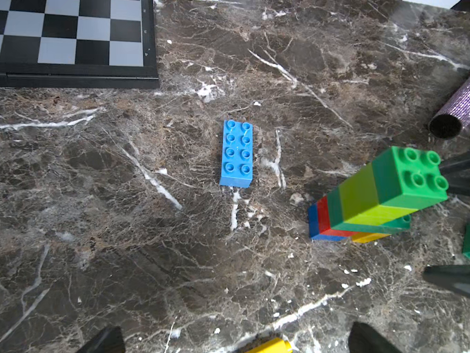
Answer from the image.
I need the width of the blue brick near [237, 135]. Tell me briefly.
Just about 3.2 cm.

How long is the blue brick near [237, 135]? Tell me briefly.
Probably 6.7 cm.

